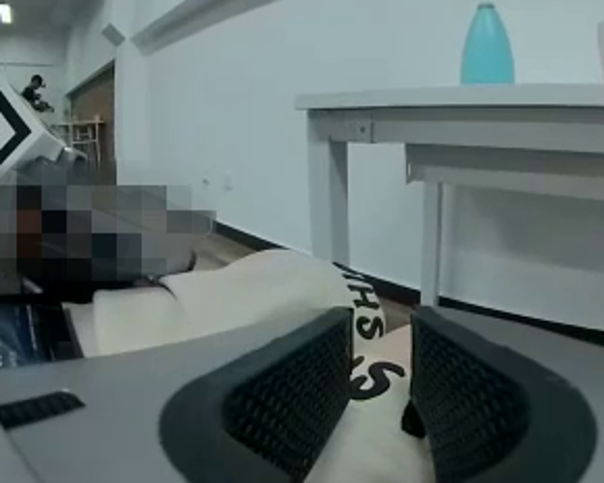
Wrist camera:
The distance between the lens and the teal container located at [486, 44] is 0.32 metres.
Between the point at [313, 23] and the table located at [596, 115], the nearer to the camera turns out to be the table located at [596, 115].
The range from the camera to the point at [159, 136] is 2.65 metres.
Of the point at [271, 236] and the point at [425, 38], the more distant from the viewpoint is the point at [271, 236].
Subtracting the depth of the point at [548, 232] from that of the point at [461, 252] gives 0.24 metres.
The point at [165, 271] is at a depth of 0.24 metres.
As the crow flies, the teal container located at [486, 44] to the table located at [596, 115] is 0.19 metres.
